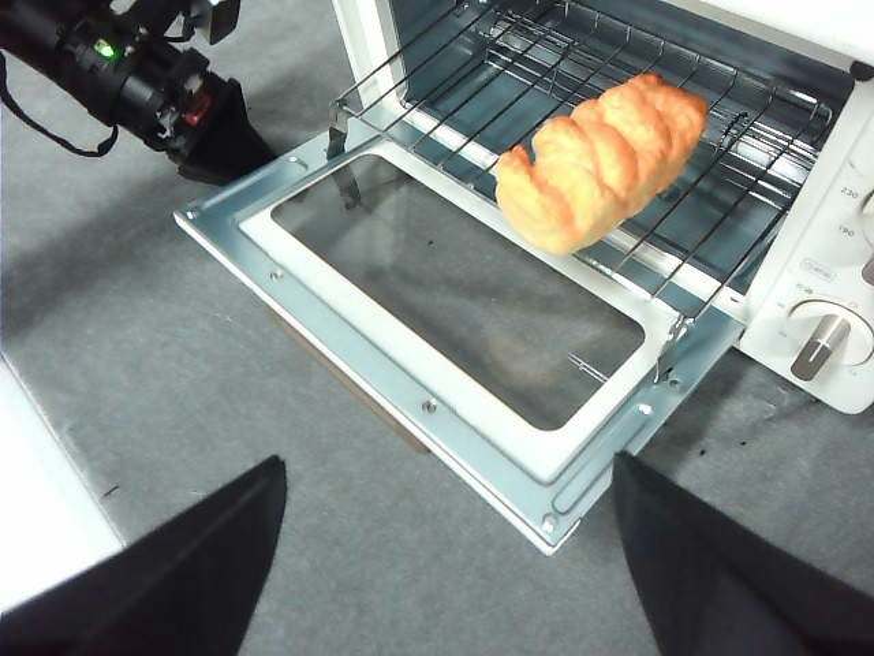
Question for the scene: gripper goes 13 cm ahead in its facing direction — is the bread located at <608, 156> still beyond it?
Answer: yes
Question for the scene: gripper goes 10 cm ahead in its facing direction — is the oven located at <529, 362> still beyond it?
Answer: yes
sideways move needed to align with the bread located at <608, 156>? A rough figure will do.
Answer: 7 cm to the right, approximately.
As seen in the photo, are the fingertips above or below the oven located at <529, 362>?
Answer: The fingertips appear below the oven located at <529, 362> in the photo.
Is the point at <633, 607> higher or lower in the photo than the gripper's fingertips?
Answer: The point at <633, 607> is lower in the photo.
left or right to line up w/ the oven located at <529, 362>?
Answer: Pretty sure it's right.
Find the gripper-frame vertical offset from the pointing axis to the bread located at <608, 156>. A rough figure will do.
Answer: Move 4 cm up.
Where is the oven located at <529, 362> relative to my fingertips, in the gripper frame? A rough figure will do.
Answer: You'd move 5 cm to the right, 8 cm down and 23 cm forward.
